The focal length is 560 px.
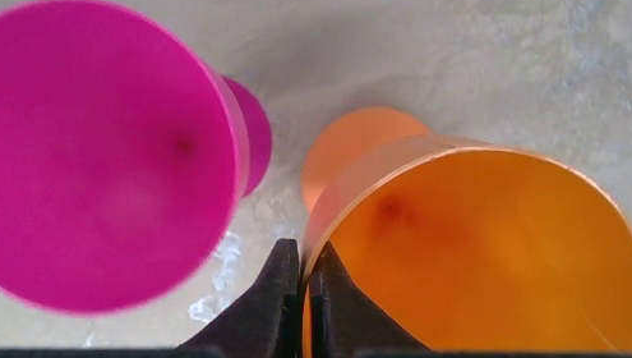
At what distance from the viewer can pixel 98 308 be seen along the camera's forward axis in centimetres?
14.4

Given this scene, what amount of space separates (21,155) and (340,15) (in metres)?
0.188

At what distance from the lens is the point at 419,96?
0.304 metres

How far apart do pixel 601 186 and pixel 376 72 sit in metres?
0.141

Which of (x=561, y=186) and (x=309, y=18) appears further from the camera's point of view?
(x=309, y=18)

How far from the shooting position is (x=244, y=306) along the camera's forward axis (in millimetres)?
97

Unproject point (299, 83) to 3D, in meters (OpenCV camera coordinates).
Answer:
(-0.009, -0.051, 0.303)

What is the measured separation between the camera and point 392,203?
0.584 feet

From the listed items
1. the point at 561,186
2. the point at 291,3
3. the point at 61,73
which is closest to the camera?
the point at 561,186

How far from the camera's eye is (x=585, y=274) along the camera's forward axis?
0.139 m

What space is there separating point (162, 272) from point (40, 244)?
0.124 feet

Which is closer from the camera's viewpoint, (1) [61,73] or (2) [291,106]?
(1) [61,73]

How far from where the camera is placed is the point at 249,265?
31.2cm

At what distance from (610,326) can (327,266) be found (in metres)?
0.072

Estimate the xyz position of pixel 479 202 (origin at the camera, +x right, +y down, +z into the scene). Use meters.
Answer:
(0.047, 0.007, 0.162)

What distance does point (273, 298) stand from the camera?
0.100 metres

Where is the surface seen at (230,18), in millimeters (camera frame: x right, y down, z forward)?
(-46, -86, 299)

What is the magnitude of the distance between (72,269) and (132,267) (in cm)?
1.6

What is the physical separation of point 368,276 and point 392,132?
0.115 meters

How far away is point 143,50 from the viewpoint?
15.6 cm

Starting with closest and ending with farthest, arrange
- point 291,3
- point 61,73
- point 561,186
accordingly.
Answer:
1. point 561,186
2. point 61,73
3. point 291,3

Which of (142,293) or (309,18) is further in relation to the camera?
(309,18)

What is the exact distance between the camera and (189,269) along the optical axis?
0.144 meters
